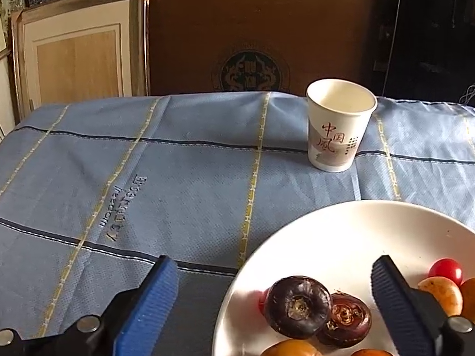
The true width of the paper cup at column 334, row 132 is 60 millimetres.
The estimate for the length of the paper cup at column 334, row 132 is 102 millimetres.
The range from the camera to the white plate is 255 millimetres.
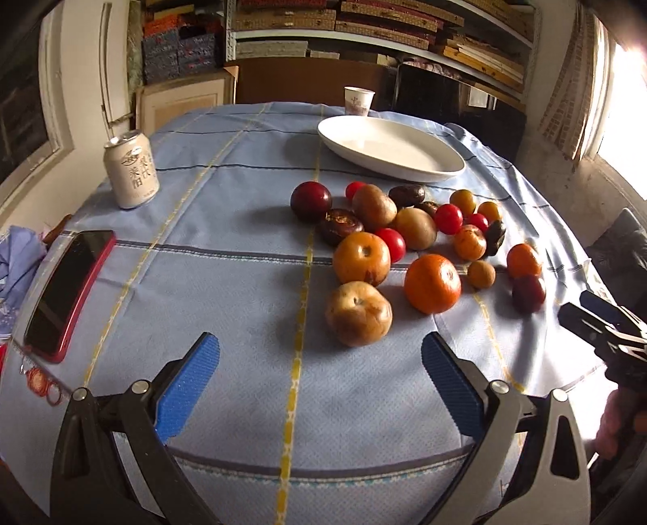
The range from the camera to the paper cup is 477 millimetres.
